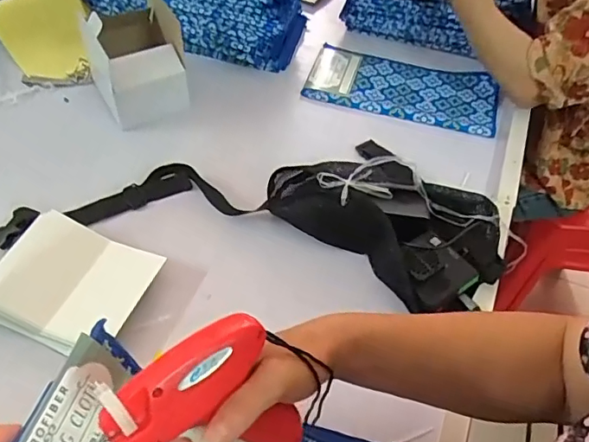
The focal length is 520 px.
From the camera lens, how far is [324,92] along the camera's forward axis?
795 mm

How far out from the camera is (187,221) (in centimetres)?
63.4

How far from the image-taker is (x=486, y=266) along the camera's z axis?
564mm

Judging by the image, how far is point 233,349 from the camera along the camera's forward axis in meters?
0.303

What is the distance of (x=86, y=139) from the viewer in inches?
27.96

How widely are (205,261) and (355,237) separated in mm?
176

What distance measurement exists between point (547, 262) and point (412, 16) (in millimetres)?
530

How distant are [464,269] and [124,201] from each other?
0.410 meters

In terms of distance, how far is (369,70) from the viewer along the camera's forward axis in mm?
828

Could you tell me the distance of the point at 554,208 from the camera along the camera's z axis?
930mm

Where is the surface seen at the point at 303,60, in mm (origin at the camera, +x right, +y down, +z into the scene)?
(15, -272, 871)

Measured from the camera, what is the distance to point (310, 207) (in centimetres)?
60.2

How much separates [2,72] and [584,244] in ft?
3.433

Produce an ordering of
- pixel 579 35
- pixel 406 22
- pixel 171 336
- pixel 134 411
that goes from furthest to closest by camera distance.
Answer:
pixel 406 22
pixel 579 35
pixel 171 336
pixel 134 411

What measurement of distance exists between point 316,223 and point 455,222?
16.0 cm

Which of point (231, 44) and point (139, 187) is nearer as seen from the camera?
point (139, 187)

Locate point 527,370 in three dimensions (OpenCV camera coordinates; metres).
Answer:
(0.170, 0.109, 0.377)

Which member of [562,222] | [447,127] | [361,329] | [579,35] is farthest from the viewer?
[562,222]

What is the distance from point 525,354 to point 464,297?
0.592 feet

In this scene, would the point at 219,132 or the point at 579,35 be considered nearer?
the point at 579,35

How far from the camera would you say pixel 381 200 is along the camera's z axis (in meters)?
0.592

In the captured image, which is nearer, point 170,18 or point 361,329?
point 361,329

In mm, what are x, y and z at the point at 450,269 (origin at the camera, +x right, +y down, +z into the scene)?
(168, 52, 558)
